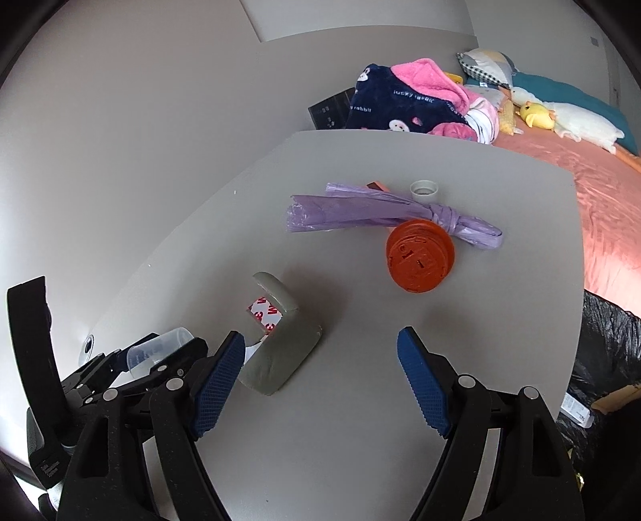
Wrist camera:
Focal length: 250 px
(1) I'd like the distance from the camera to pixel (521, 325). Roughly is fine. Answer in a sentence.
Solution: Relative to the camera, pixel (521, 325) sits at a depth of 11 cm.
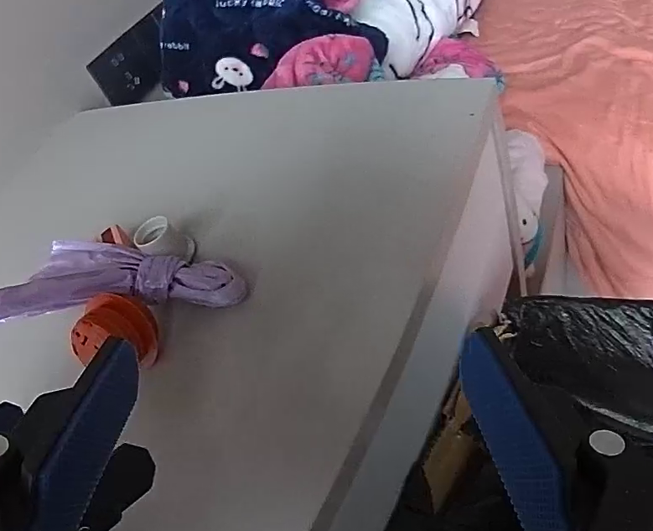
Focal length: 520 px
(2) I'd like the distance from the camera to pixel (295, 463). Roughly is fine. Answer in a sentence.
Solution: Relative to the camera, pixel (295, 463) sits at a depth of 20 cm.
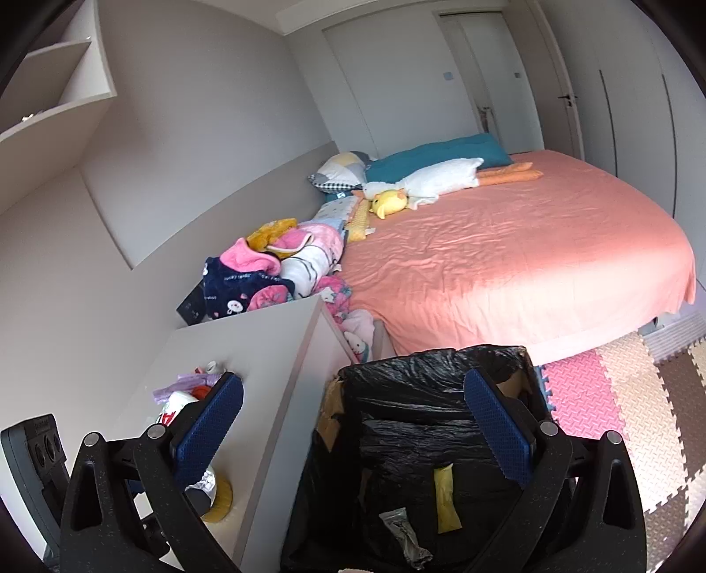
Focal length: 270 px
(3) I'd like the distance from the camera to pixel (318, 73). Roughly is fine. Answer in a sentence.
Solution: Relative to the camera, pixel (318, 73) sits at a depth of 209 cm.
